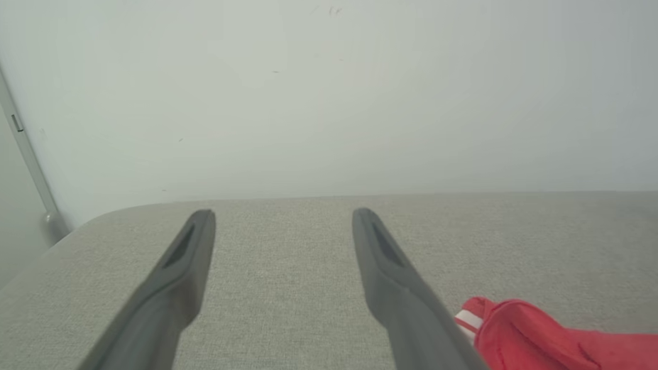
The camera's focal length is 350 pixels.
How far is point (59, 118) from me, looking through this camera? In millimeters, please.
About 684 mm.
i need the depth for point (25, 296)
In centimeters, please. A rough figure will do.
About 34 cm.
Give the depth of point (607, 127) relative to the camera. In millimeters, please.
About 670 mm.
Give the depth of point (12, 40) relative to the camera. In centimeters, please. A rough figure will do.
About 62 cm.
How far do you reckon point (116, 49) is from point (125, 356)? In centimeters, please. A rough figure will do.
About 73 cm.
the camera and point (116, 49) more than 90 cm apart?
No.
